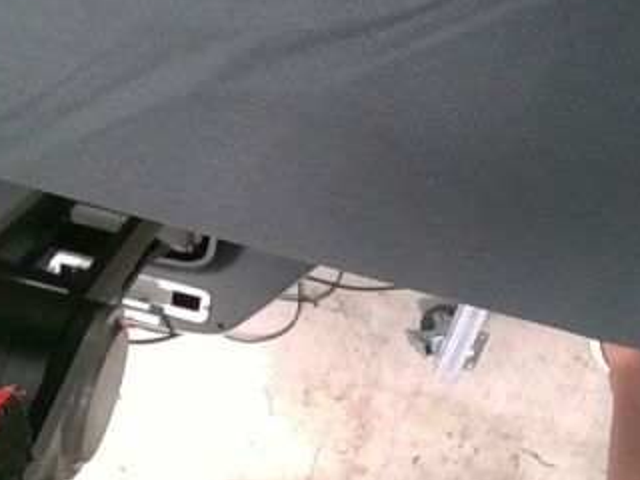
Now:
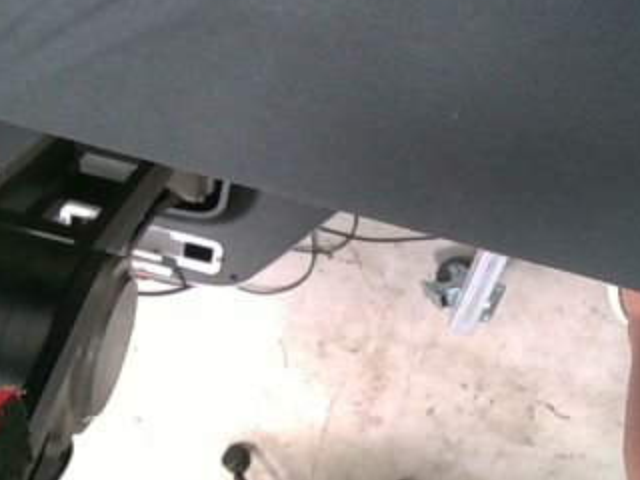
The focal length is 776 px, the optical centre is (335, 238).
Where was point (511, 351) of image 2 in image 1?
[495, 398]
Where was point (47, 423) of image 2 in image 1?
[40, 469]
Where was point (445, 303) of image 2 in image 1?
[429, 351]
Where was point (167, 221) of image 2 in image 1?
[155, 270]
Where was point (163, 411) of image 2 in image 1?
[147, 460]
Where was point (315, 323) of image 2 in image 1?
[300, 370]
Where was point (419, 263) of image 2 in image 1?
[403, 311]
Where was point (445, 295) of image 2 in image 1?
[429, 343]
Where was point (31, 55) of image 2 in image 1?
[49, 126]
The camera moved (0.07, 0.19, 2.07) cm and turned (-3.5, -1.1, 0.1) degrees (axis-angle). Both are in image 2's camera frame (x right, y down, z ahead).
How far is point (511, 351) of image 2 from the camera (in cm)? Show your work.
Same point in image 1: (495, 398)
Lens distortion: small
With the camera's turn undone = (495, 398) rotated by (3.5, 1.1, -0.1) degrees = (509, 349)
Parallax in x = 509 − 511 = -2 px, too small to triangulate
Depth ≈ 158.6 cm
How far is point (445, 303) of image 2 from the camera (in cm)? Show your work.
Same point in image 1: (429, 351)
Lens distortion: small
With the camera's turn undone = (429, 351) rotated by (3.5, 1.1, -0.1) degrees = (444, 303)
Parallax in x = 444 − 445 = -1 px, too small to triangulate
Depth ≈ 142.8 cm
